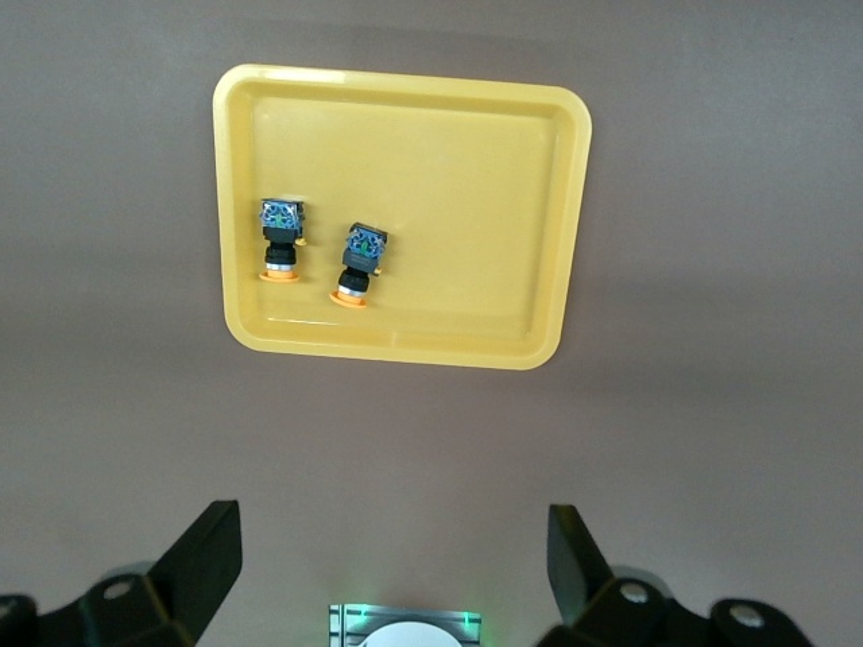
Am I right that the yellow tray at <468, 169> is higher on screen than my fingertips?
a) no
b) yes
b)
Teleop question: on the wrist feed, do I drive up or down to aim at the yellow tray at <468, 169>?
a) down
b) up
b)
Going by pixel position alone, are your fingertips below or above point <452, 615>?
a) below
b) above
b)
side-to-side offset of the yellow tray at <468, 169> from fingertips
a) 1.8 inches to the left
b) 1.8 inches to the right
b)
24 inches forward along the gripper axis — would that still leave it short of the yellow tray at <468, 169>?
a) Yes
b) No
b)
